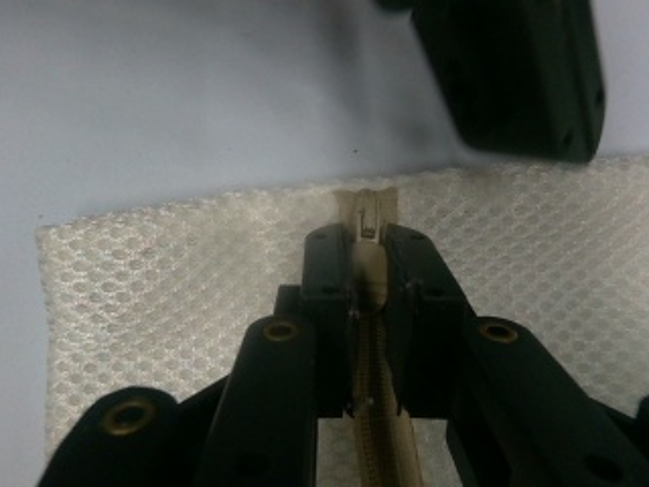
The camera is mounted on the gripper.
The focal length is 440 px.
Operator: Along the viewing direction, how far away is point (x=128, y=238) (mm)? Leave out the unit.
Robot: 111
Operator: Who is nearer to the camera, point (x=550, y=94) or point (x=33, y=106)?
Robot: point (x=550, y=94)
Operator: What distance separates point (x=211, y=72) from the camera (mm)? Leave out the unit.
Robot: 121
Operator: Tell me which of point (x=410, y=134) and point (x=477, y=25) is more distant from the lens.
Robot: point (x=410, y=134)
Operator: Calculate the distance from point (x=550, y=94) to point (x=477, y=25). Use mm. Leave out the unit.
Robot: 16
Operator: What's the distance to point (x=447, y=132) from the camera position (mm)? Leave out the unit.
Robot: 121
